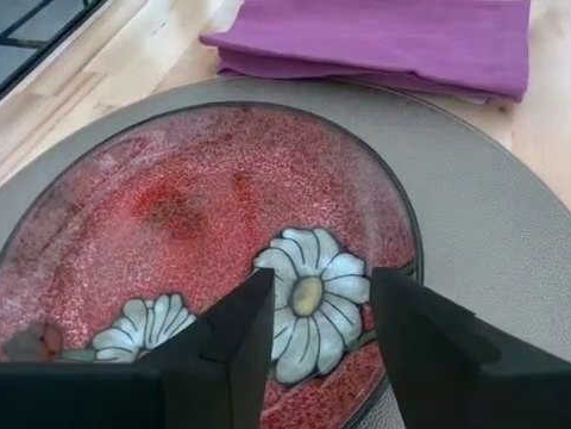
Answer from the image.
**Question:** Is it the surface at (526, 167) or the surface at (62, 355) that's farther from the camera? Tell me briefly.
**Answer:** That would be the surface at (526, 167).

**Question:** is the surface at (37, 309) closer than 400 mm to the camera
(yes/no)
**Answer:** yes

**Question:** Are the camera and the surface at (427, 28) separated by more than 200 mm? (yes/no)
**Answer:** yes

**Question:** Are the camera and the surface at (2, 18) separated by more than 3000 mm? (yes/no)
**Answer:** no

